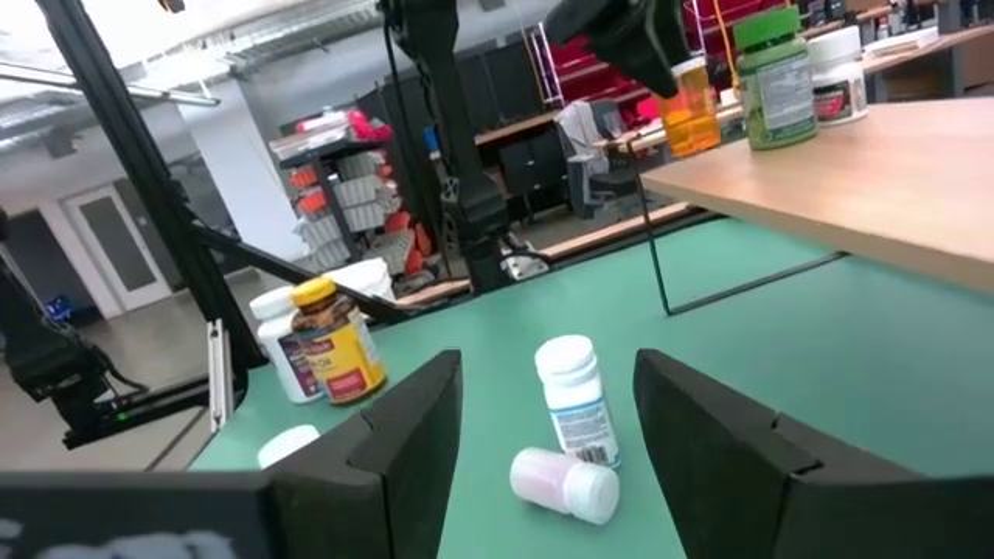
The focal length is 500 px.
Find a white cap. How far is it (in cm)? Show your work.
Location: (592, 488)
Edge pixels: (564, 483), (617, 501)
Size in pixels = sqrt((617 - 564)**2 + (501 - 483)**2) = 56 px
True size ~ 3.3 cm
Distance from the camera = focal length * true size / size in pixels = 500 * 3.3 / 56 = 29.5 cm
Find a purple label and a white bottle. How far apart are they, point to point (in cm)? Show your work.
Purple label: pixel (291, 347), depth ~ 55.1 cm
White bottle: pixel (564, 356), depth ~ 32.0 cm
Gap in the image plane ~ 27.1 cm
Depth gap = 55.1 - 32.0 = 23.1 cm
Total distance = sqrt(gap in the image plane**2 + depth gap**2) = sqrt(27.1**2 + 23.1**2) = 35.6 cm
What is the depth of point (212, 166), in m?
4.560
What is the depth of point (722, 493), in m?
0.071
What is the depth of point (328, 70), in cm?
450.0
